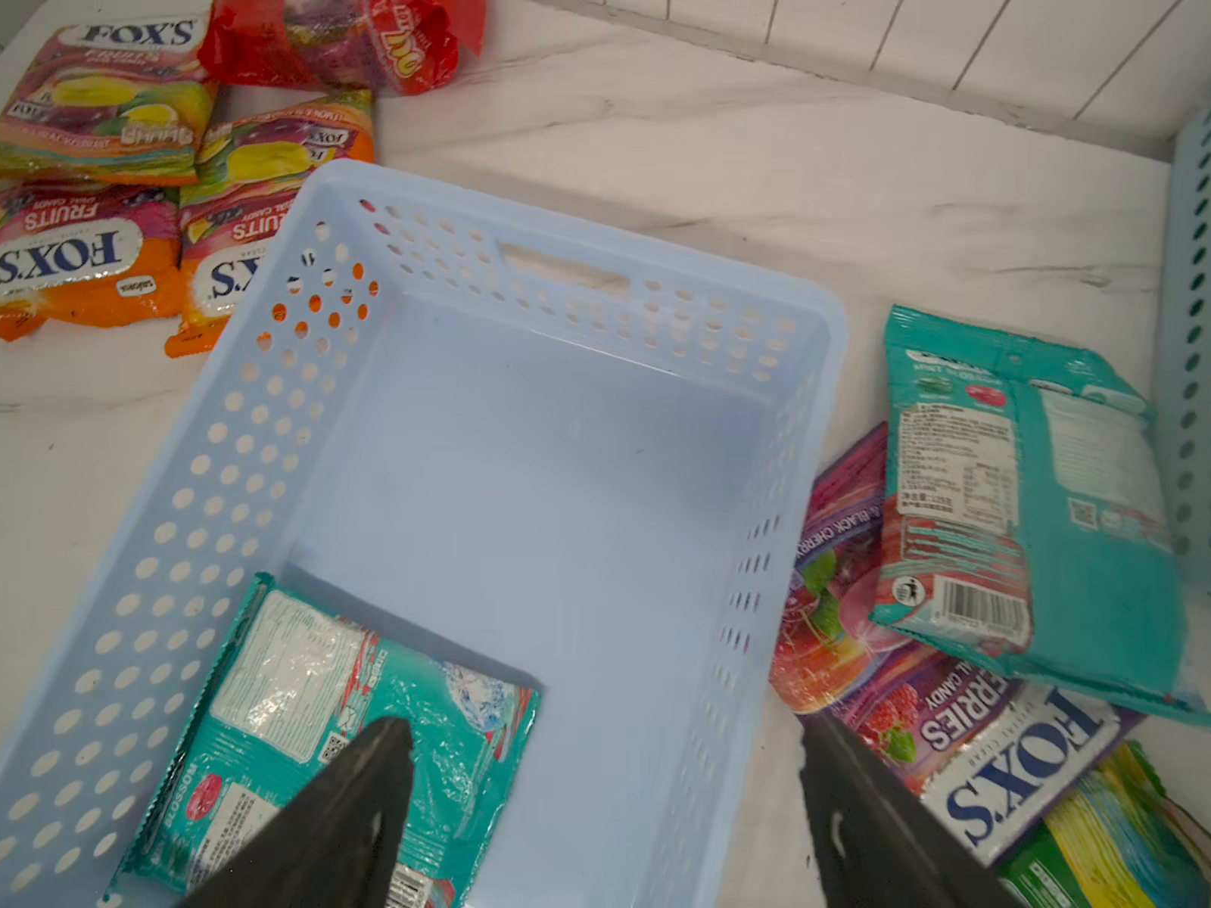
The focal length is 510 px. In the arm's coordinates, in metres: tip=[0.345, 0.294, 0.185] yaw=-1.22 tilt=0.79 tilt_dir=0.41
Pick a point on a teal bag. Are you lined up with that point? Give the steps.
Teal bag: pixel (1033, 511)
Where the gripper would land if lowered straight down: (626, 680)
Offset right in the image ≈ 0.182 m
Offset up in the image ≈ 0.069 m
Image right, in the arm's axes = (cos(yaw), sin(yaw)) = (cos(-1.22), sin(-1.22)) = (0.344, -0.939)
Image up, in the arm's axes = (-sin(yaw), cos(yaw)) = (0.939, 0.344)
Move = offset right × image right + offset up × image up = 0.182 × (0.344, -0.939) + 0.069 × (0.939, 0.344) = (0.127, -0.147) m
New position = tip + move = (0.345, 0.294) + (0.127, -0.147) = (0.472, 0.147) m
Length of the move = √(0.127² + (-0.147)²) = 0.194 m
Lined up (within 0.02 m)? 0.194 ≥ 0.02, so no
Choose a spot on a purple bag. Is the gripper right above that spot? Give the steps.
Purple bag: pixel (985, 740)
Where the gripper would land if lowered straight down: (626, 680)
Offset right in the image ≈ 0.152 m
Offset up in the image ≈ -0.019 m
Image right, in the arm's axes = (cos(yaw), sin(yaw)) = (cos(-1.22), sin(-1.22)) = (0.344, -0.939)
Image up, in the arm's axes = (-sin(yaw), cos(yaw)) = (0.939, 0.344)
Move = offset right × image right + offset up × image up = 0.152 × (0.344, -0.939) + (-0.019) × (0.939, 0.344) = (0.034, -0.149) m
New position = tip + move = (0.345, 0.294) + (0.034, -0.149) = (0.379, 0.145) m
Length of the move = √(0.034² + (-0.149)²) = 0.153 m
Lined up (within 0.02 m)? 0.153 ≥ 0.02, so no
